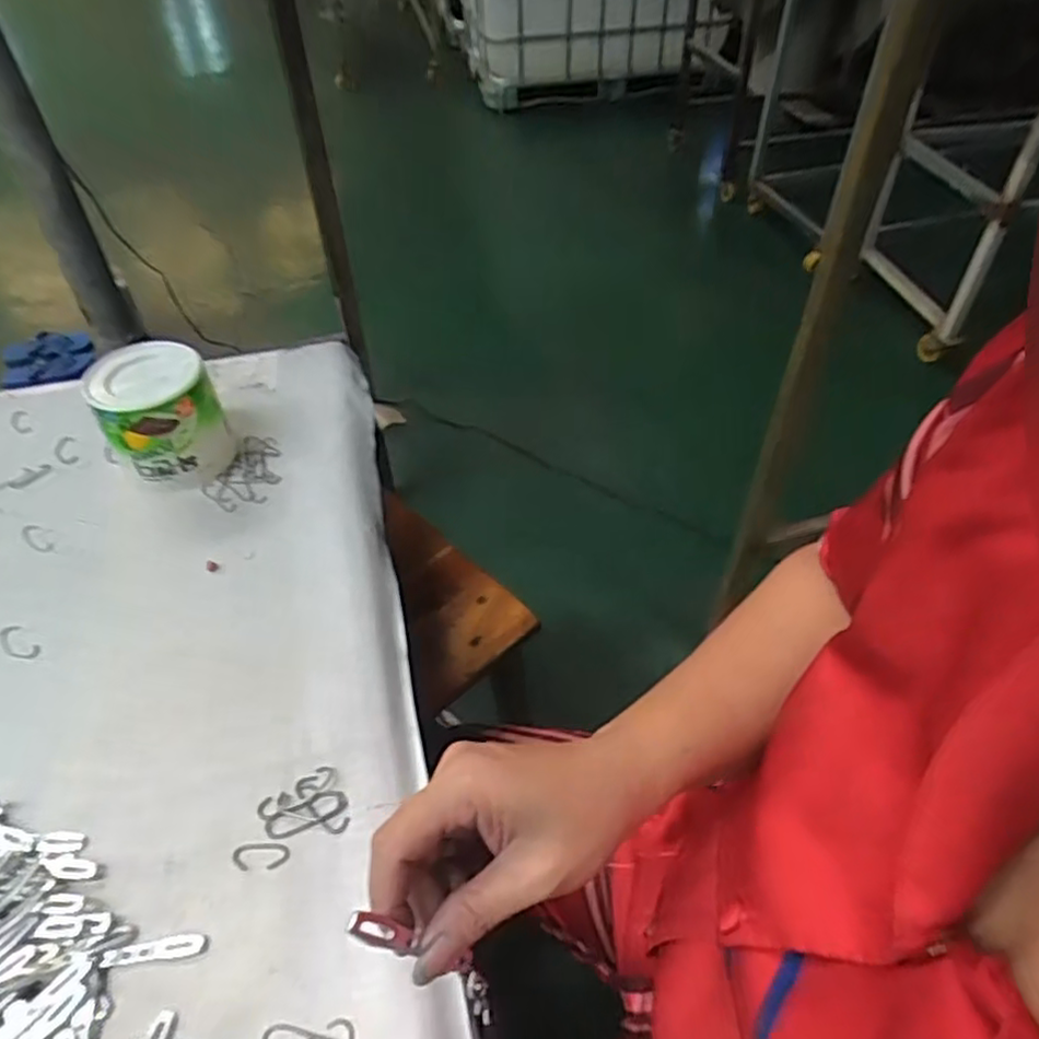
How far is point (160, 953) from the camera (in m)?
0.385
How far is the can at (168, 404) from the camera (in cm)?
62.4
